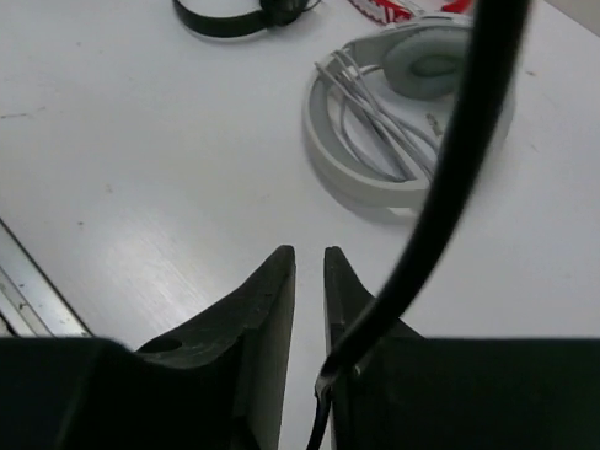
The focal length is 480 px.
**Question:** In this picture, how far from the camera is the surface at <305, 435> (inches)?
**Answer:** 14.5 in

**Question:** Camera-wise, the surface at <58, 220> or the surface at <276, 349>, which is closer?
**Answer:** the surface at <276, 349>

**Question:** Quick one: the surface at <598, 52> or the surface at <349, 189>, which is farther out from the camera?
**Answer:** the surface at <598, 52>

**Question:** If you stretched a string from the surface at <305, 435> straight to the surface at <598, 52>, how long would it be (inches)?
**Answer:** 23.4 in

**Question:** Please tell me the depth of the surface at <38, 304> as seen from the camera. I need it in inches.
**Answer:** 15.7 in

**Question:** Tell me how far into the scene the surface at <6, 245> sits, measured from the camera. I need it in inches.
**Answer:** 16.4 in

